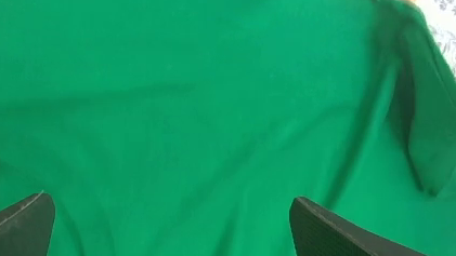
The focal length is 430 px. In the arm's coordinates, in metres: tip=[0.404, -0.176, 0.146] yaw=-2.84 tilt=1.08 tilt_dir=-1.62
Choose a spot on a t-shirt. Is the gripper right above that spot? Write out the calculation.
T-shirt: at (157, 77)
Where the gripper would land: (58, 200)
Error right in the picture ≈ 0.063 m
Error up in the picture ≈ 0.083 m
Picture right, in the arm's axes = (cos(yaw), sin(yaw)) = (cos(-2.84), sin(-2.84)) = (-0.955, -0.297)
Picture up, in the arm's axes = (-sin(yaw), cos(yaw)) = (0.297, -0.955)
Move = error right · picture right + error up · picture up = 0.063 · (-0.955, -0.297) + 0.083 · (0.297, -0.955) = (-0.036, -0.098) m
Goal = tip + move = (0.404, -0.176) + (-0.036, -0.098) = (0.368, -0.274) m
Length of the move = √((-0.036)² + (-0.098)²) = 0.104 m
Lined up (within 0.02 m)? 0.104 ≥ 0.02, so no
